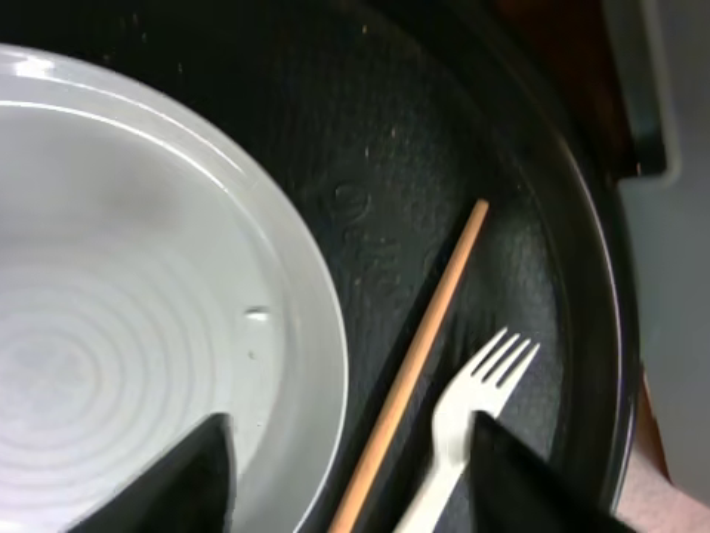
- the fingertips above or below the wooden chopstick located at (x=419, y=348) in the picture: below
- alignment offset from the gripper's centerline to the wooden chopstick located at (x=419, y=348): 2.5 cm to the right / 3.1 cm down
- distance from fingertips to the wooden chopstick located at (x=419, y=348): 8.3 cm
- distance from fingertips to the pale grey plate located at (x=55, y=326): 10.3 cm
